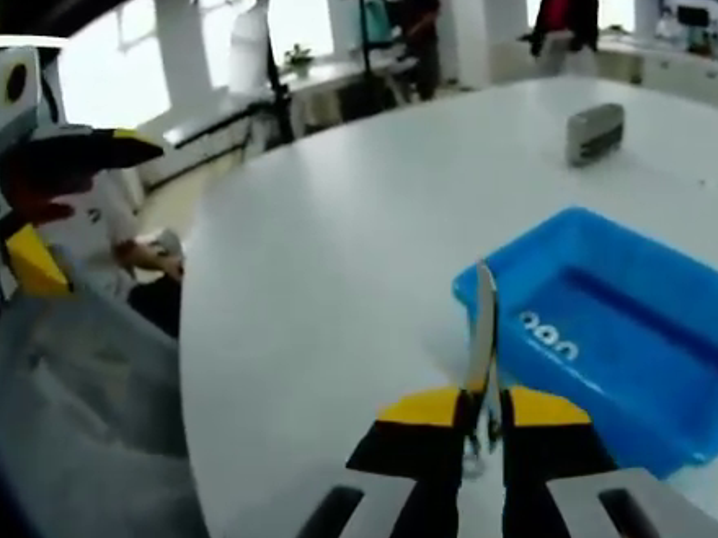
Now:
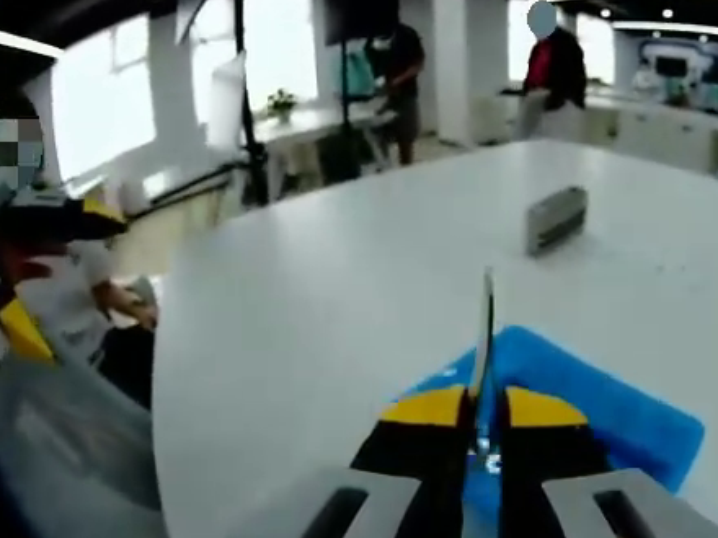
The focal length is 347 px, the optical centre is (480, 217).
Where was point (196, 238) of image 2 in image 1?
[222, 182]
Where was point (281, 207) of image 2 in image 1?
[308, 142]
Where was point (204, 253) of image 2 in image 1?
[232, 190]
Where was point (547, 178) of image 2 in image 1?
[581, 102]
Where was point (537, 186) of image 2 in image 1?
[570, 113]
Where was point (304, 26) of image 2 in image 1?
out of view
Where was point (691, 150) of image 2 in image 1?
[716, 94]
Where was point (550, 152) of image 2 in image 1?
[580, 84]
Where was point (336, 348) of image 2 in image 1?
[379, 255]
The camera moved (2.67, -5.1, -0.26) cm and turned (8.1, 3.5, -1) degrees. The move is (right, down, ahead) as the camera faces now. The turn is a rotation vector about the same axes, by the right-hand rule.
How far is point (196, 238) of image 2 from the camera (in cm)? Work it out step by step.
Match in image 1: (222, 182)
Lens distortion: too large to triangulate
Depth by eye ≈ 51.9 cm
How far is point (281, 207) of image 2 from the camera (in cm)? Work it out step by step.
Match in image 1: (308, 142)
Lens distortion: too large to triangulate
Depth by eye ≈ 65.2 cm
